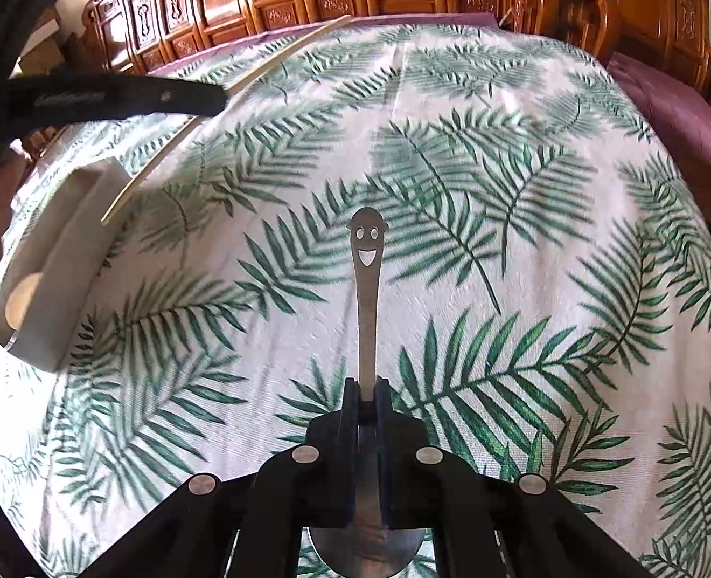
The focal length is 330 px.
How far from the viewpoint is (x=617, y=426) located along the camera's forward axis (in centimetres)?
11.7

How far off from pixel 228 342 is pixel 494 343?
14.3cm

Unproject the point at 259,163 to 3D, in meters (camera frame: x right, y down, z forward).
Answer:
(-0.081, -0.106, 0.258)

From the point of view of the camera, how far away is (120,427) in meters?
0.160

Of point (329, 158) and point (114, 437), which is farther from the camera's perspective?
point (329, 158)

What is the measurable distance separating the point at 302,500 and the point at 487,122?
0.294 m

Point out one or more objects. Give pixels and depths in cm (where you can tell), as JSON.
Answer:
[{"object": "pale holder", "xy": [53, 269]}, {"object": "steel spoon", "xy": [366, 288], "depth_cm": 14.6}]

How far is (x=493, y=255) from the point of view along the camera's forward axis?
178mm

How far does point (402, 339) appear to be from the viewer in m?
0.162

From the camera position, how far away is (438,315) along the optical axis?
16.5cm

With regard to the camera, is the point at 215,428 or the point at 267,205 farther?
the point at 267,205

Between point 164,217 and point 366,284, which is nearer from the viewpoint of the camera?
point 366,284

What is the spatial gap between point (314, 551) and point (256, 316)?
0.128 m

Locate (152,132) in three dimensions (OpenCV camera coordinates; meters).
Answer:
(-0.285, -0.223, 0.364)

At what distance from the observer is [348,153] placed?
243 millimetres

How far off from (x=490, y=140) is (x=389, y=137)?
8.2 cm

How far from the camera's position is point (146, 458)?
5.81 inches

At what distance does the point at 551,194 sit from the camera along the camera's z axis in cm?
19.5
